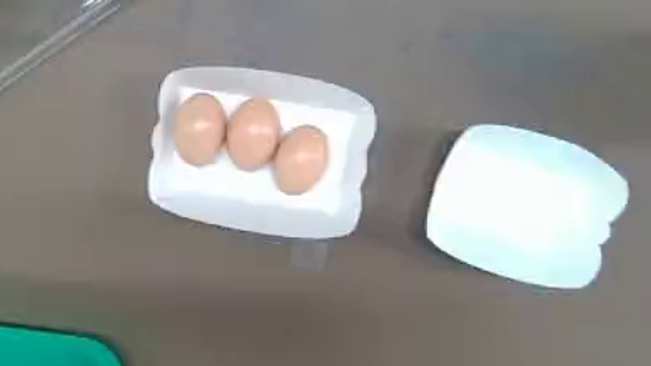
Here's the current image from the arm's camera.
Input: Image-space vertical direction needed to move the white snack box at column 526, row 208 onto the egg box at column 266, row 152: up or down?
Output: up
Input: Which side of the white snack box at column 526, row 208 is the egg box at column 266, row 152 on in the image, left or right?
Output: left
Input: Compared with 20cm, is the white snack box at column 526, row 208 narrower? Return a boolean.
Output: True
